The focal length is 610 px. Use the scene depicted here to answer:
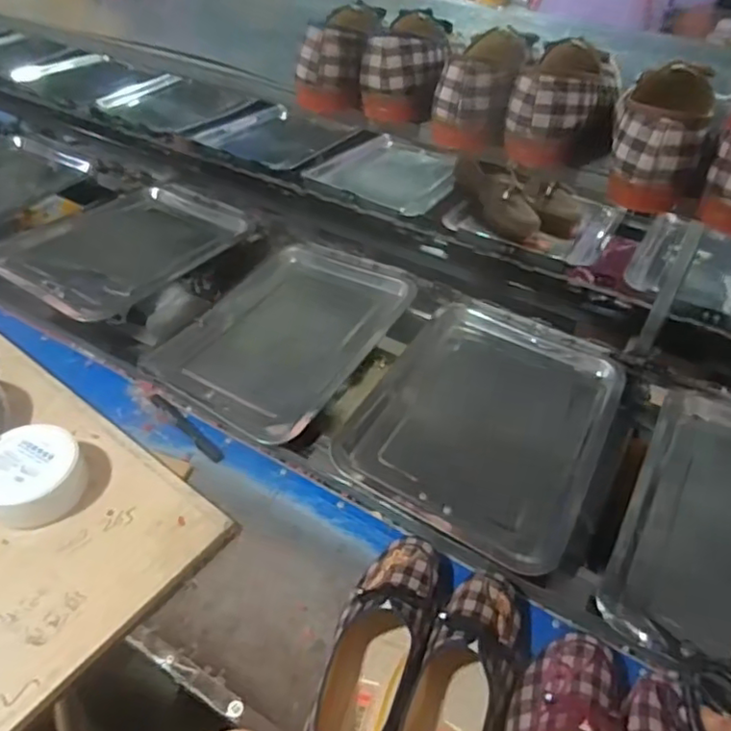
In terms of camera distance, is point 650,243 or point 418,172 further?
point 418,172

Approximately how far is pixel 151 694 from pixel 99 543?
0.464 metres

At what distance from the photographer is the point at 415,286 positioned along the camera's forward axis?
3.017 feet

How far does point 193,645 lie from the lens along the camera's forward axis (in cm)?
58.9

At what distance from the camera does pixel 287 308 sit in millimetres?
944

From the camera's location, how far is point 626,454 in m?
0.773

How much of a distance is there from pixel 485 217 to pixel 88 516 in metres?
0.822

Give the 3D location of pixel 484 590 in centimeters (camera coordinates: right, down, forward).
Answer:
(11.4, 21.6, 58.6)

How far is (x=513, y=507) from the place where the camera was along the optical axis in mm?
698

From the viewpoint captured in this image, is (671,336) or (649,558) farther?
(671,336)

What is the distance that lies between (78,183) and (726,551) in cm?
129.2

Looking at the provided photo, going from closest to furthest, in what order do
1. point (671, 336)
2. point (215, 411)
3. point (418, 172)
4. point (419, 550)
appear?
point (419, 550) → point (215, 411) → point (671, 336) → point (418, 172)

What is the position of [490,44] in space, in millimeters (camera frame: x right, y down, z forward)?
(125, -321, 609)

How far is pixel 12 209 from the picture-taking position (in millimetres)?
1149

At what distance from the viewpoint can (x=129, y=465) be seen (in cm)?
70.5

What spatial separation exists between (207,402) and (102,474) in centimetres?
16.0

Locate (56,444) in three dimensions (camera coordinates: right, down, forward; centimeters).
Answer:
(-33.8, 8.7, 66.5)

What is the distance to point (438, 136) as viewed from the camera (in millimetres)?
554

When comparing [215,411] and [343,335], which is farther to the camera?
[343,335]

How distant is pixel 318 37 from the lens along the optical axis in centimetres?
56.6

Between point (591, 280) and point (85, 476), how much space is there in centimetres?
76.5

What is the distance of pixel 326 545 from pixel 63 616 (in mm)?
265

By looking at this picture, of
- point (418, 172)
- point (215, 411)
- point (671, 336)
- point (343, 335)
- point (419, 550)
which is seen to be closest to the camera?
point (419, 550)
